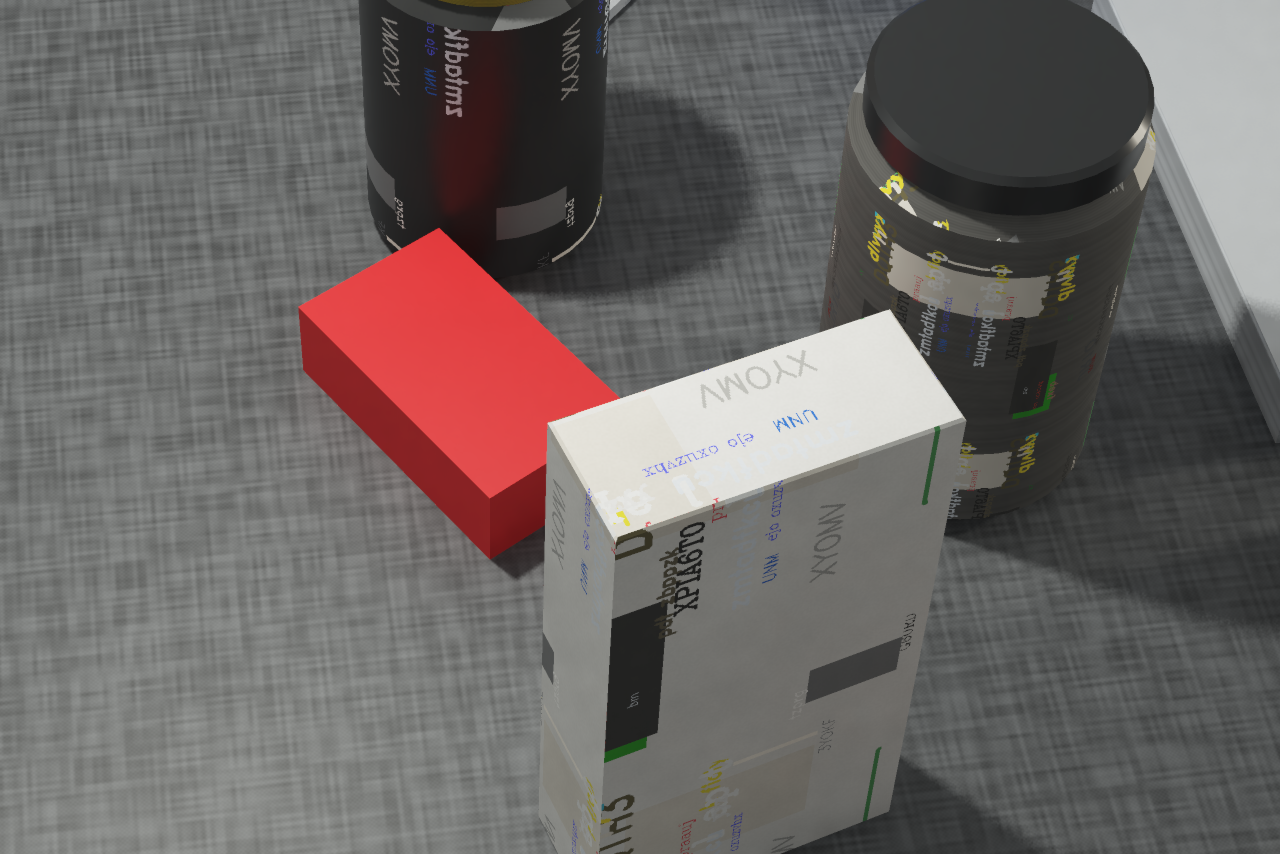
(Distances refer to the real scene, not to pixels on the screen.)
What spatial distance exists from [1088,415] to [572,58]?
194mm

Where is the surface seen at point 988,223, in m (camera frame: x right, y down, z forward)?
(0.096, -0.056, 0.792)

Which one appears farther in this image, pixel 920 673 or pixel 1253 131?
pixel 1253 131

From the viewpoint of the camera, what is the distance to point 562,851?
0.806 metres

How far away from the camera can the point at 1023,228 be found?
2.597 feet

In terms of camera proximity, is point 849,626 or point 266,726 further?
point 266,726

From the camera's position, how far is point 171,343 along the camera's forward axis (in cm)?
92.9

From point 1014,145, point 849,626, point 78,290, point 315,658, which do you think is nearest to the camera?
point 849,626

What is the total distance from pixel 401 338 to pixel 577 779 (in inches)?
7.33

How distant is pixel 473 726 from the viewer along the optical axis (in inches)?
33.05

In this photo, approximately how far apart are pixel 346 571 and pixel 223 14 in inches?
10.01

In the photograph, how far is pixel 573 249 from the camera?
37.89 inches

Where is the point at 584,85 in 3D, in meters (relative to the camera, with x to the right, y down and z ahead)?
(-0.017, -0.107, 0.900)

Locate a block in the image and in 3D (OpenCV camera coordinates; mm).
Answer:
(449, 383), at (-59, -13, 883)

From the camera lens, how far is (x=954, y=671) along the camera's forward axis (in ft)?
2.817

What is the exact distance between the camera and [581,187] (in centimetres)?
93.6

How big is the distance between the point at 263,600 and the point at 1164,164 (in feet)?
1.142

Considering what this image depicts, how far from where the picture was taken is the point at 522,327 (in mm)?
899
